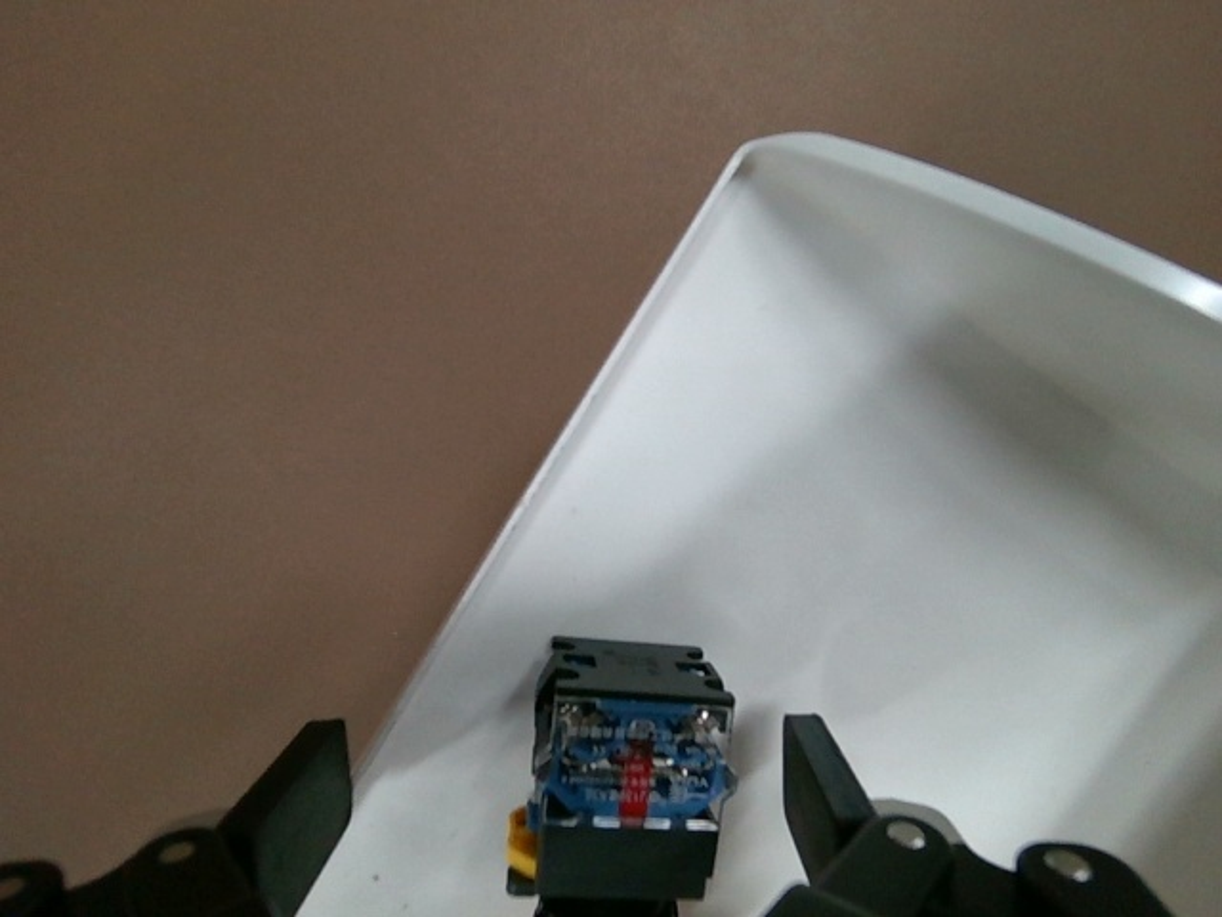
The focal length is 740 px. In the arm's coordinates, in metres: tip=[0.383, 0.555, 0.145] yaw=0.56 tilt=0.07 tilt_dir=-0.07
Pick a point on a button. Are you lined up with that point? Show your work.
Button: pixel (632, 749)
Spot straight below the gripper: (567, 730)
Gap right in the picture ≈ 0.012 m
Gap up in the picture ≈ 0.011 m (measured parallel to the ground, though from here the point appears below the landing spot)
Picture right, in the arm's axes = (cos(yaw), sin(yaw)) = (cos(0.56), sin(0.56)) = (0.847, 0.531)
Picture up, in the arm's axes = (-sin(yaw), cos(yaw)) = (-0.531, 0.847)
Move = gap right × picture right + gap up × picture up = 0.012 × (0.847, 0.531) + 0.011 × (-0.531, 0.847) = (0.004, 0.016) m
Target = tip + move = (0.383, 0.555) + (0.004, 0.016) = (0.387, 0.571) m
Distance to move = √(0.004² + 0.016²) = 0.016 m
Lined up (within 0.02 m)? 0.016 < 0.02, so yes
